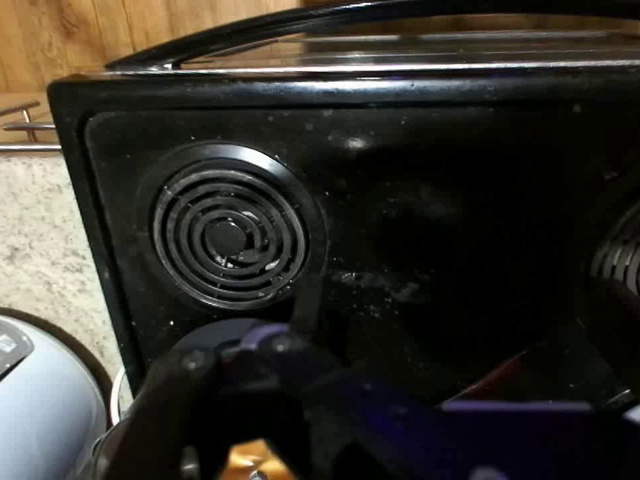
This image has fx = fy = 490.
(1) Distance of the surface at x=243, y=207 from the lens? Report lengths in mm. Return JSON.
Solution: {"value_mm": 469}
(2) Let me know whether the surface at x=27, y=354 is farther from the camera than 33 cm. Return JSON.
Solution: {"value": true}
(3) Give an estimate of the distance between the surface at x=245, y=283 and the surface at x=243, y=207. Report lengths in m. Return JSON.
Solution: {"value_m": 0.082}
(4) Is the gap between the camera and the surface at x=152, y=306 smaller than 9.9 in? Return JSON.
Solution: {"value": false}
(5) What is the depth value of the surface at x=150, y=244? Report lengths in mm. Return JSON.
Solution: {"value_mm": 507}
